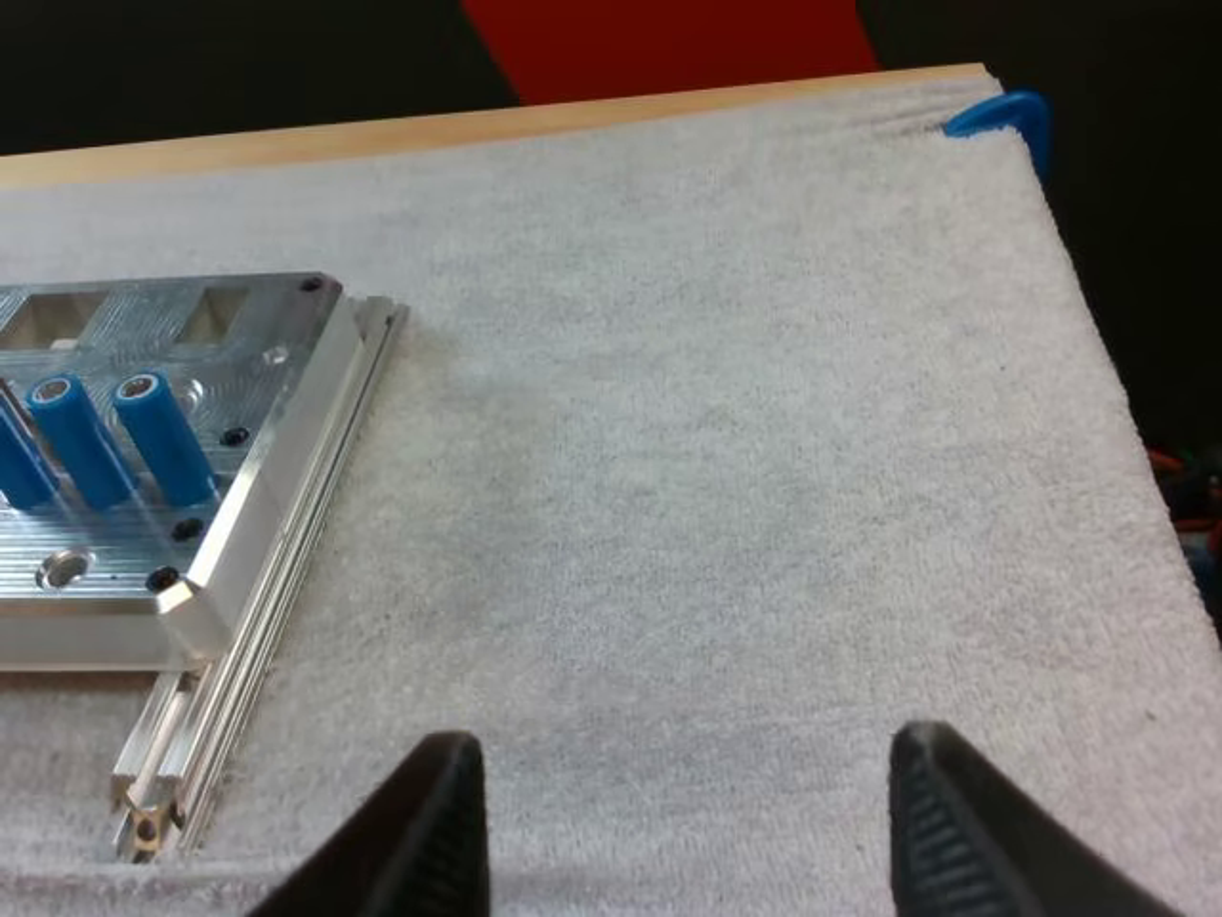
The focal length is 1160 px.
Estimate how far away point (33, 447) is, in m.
0.402
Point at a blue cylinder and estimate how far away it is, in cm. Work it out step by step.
Pixel: (146, 405)
Edge pixels: (131, 376), (196, 502)
Span in the image = sqrt((196 - 131)**2 + (502 - 376)**2) = 142 px
Real span ~ 4.7 cm
Depth = focal length * real span / span in the image = 1160 * 4.7 / 142 = 38.4 cm
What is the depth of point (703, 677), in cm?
39.4
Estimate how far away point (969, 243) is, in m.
0.557
